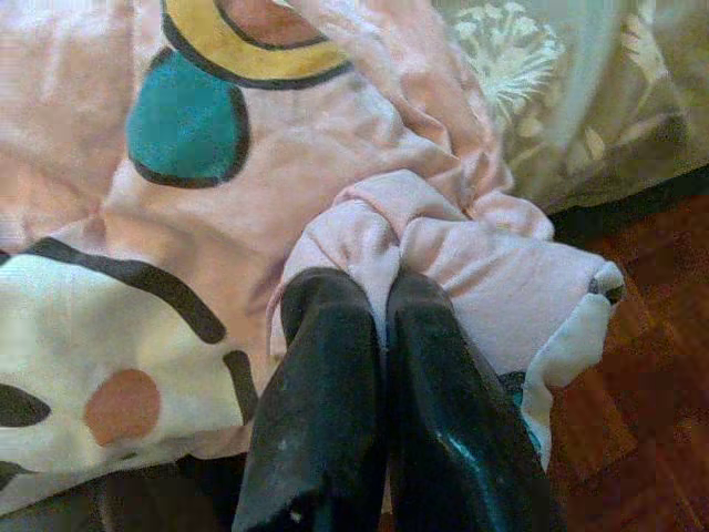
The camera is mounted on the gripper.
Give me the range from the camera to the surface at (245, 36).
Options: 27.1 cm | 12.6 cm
12.6 cm
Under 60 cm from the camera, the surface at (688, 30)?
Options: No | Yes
Yes
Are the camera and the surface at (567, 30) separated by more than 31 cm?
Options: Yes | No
No
